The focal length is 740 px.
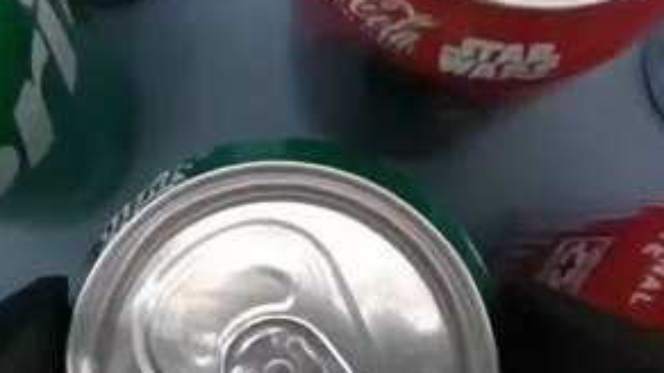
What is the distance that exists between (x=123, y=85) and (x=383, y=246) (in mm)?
119

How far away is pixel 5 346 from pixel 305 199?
0.039 metres

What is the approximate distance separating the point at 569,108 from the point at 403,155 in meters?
0.047

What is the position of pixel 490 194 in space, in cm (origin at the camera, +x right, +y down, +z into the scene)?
(4.2, 0.2, 21.0)

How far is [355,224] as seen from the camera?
0.093 meters

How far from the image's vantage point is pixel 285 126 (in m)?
0.207

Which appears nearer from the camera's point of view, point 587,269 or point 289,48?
point 587,269

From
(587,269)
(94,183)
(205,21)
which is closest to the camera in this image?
(587,269)

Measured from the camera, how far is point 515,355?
0.106m

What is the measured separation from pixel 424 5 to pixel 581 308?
0.044m

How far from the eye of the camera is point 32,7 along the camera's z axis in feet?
0.369

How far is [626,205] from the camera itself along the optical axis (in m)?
0.211

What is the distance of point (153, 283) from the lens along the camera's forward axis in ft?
0.295

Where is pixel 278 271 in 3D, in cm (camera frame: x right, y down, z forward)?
(-0.7, 1.0, 9.1)

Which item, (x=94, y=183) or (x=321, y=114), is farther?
(x=321, y=114)

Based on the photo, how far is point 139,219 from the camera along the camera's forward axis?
9.0 cm

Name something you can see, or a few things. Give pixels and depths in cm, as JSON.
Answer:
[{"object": "green-sided can", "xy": [278, 365], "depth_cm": 9.0}]

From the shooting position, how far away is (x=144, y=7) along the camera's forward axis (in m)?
0.207
